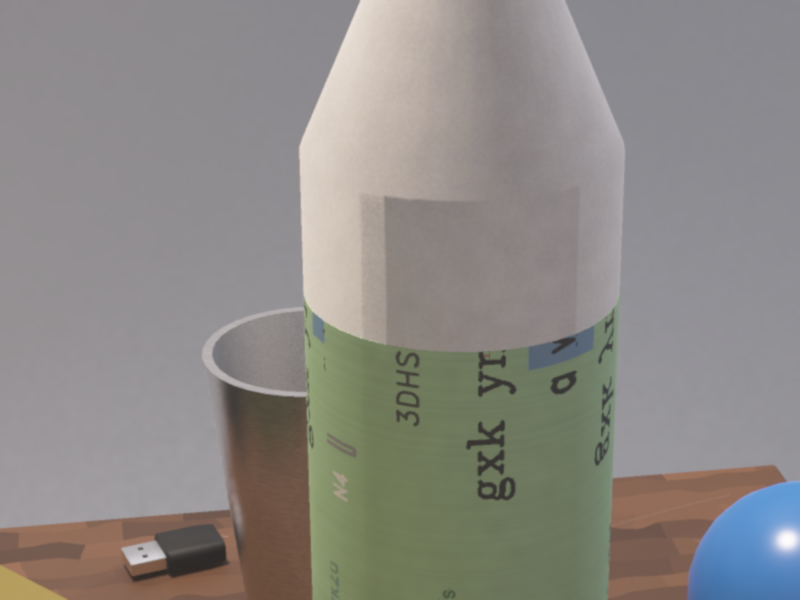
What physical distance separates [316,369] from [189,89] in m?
2.927

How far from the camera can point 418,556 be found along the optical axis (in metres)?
0.451

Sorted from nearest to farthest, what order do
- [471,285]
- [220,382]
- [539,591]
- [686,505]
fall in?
[471,285] → [539,591] → [220,382] → [686,505]

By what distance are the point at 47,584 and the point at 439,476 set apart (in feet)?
0.745

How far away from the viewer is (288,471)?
1.866ft

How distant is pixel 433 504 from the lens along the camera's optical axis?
445mm

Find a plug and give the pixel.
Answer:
[177, 551]

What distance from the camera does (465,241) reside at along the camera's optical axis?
419mm

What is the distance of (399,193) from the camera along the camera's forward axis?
418 mm

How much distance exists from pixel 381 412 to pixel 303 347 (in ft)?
0.583

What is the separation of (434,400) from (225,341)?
175 mm

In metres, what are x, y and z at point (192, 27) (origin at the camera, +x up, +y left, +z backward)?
(0.527, 0.401, -3.717)

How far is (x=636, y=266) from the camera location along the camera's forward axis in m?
2.568

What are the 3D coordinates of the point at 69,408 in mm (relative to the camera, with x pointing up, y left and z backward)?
(-124, 376, -2188)

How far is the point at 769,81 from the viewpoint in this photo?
10.997 ft

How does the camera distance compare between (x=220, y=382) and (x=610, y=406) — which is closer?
(x=610, y=406)

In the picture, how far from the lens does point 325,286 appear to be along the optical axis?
0.441 meters

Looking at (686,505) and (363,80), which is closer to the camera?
(363,80)
